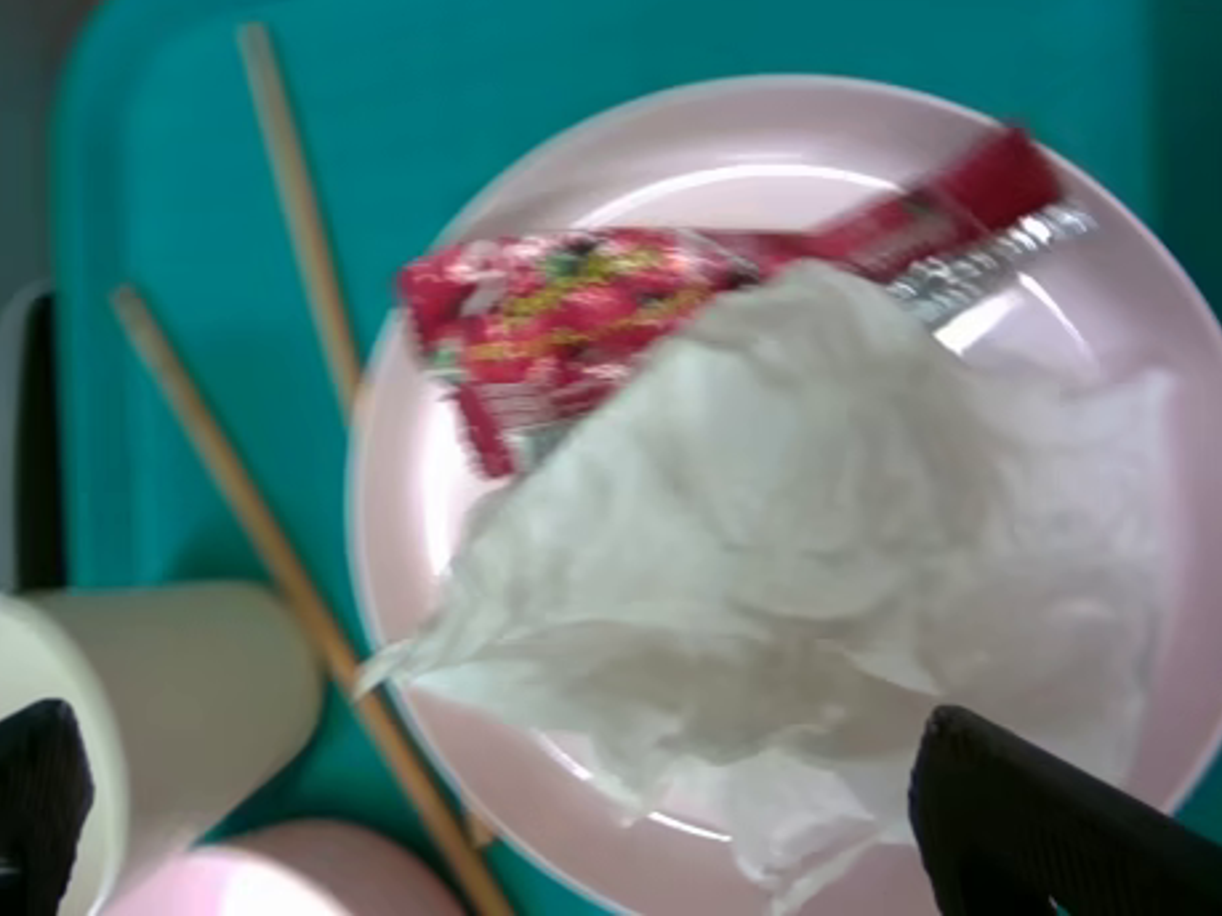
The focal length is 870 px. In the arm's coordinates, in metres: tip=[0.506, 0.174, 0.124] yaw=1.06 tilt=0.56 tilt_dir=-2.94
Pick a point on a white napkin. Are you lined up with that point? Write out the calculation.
White napkin: pixel (658, 597)
Going straight down, the gripper lands at: (656, 605)
Gap right in the image ≈ 0.000 m
Gap up in the image ≈ 0.002 m
Image right, in the arm's axes = (cos(yaw), sin(yaw)) = (cos(1.06), sin(1.06)) = (0.489, 0.872)
Image up, in the arm's axes = (-sin(yaw), cos(yaw)) = (-0.872, 0.489)
Move = gap right × image right + gap up × image up = 0.000 × (0.489, 0.872) + 0.002 × (-0.872, 0.489) = (-0.002, 0.001) m
Goal = tip + move = (0.506, 0.174) + (-0.002, 0.001) = (0.504, 0.175) m
Distance to move = √((-0.002)² + 0.001²) = 0.002 m
Lined up (within 0.02 m)? 0.002 < 0.02, so yes
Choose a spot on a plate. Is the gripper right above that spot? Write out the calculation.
Plate: pixel (754, 153)
Going straight down, the gripper lands at: (656, 605)
Gap right in the image ≈ 0.016 m
Gap up in the image ≈ 0.095 m
Image right, in the arm's axes = (cos(yaw), sin(yaw)) = (cos(1.06), sin(1.06)) = (0.489, 0.872)
Image up, in the arm's axes = (-sin(yaw), cos(yaw)) = (-0.872, 0.489)
Move = gap right × image right + gap up × image up = 0.016 × (0.489, 0.872) + 0.095 × (-0.872, 0.489) = (-0.075, 0.060) m
Goal = tip + move = (0.506, 0.174) + (-0.075, 0.060) = (0.431, 0.234) m
Distance to move = √((-0.075)² + 0.060²) = 0.096 m
Lined up (within 0.02 m)? 0.096 ≥ 0.02, so no
